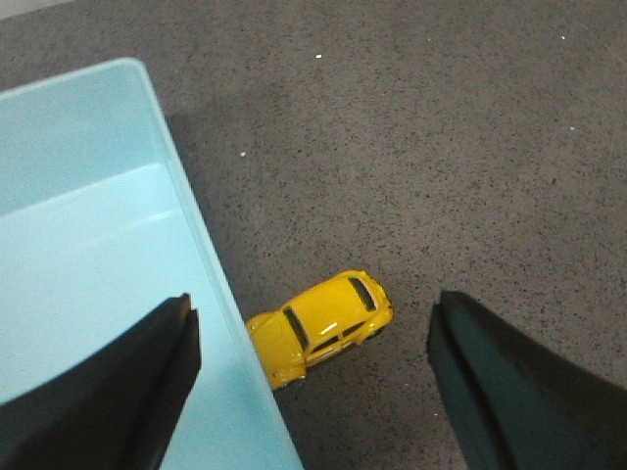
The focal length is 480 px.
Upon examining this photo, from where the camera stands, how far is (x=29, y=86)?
30.2 cm

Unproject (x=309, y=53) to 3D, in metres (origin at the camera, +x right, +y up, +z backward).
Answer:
(-0.005, 0.156, -0.470)

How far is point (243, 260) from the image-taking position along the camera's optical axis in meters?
0.360

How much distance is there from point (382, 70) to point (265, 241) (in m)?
0.210

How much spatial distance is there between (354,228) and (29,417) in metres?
0.317

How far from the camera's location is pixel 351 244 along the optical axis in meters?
0.368

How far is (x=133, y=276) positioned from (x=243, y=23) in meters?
0.284

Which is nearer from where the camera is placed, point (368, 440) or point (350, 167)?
point (368, 440)

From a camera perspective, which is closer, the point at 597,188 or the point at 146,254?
the point at 146,254

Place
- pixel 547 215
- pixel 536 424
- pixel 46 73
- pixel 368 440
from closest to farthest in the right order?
pixel 536 424 < pixel 368 440 < pixel 547 215 < pixel 46 73

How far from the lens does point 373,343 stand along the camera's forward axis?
13.03 inches

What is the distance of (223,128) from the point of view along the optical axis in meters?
0.422

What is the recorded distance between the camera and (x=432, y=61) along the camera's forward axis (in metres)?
0.467

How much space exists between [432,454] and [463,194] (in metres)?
0.195

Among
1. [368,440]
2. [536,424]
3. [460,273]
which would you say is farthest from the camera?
[460,273]

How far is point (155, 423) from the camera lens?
9.2 centimetres

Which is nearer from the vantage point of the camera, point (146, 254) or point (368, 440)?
point (368, 440)

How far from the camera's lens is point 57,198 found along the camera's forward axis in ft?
1.243

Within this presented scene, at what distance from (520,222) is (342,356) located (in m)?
0.176

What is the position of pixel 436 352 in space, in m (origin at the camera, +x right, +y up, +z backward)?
(0.028, -0.032, -0.112)

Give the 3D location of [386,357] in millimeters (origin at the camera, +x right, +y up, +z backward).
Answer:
(49, -98, -326)

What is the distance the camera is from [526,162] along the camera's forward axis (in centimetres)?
40.7

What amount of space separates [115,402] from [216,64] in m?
0.425
